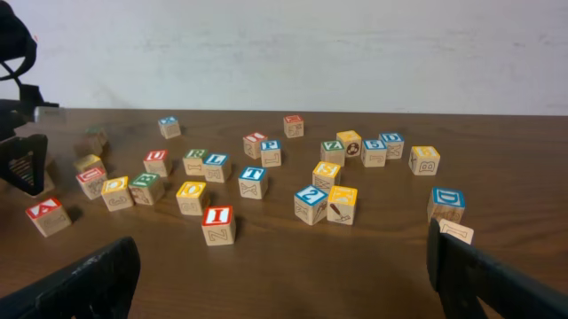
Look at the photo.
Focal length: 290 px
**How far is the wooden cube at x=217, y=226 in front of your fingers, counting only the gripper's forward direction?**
The approach-axis offset between the TCP and the wooden cube at x=217, y=226 is 7 inches.

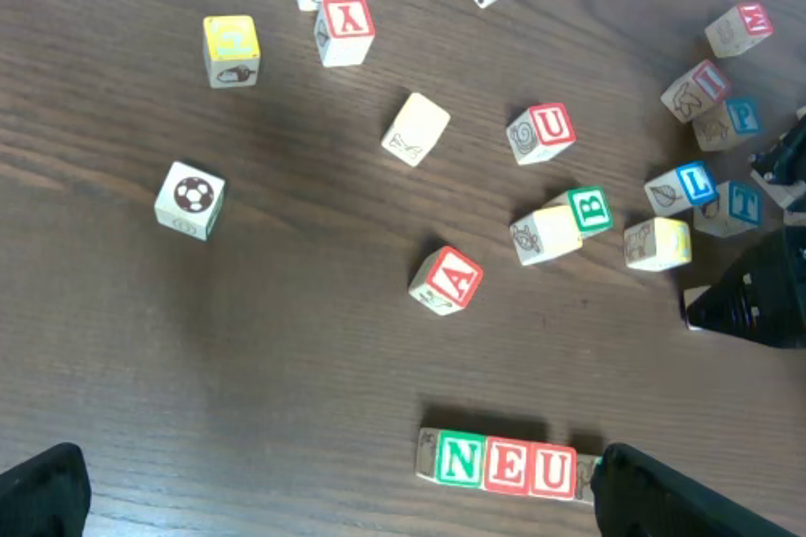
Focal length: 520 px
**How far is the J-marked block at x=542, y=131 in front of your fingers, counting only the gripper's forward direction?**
The approach-axis offset between the TCP and the J-marked block at x=542, y=131 is 12 inches.

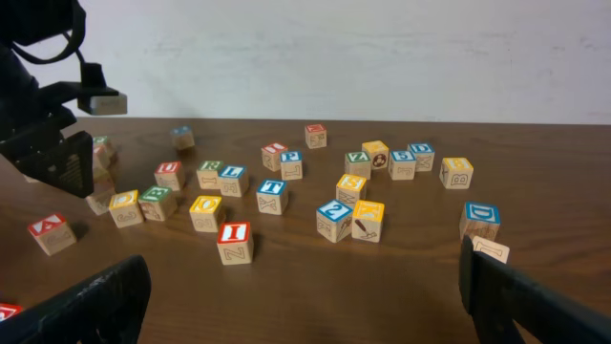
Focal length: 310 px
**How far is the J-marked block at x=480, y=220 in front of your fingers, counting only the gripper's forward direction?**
The approach-axis offset between the TCP and the J-marked block at x=480, y=220 is 7 inches.

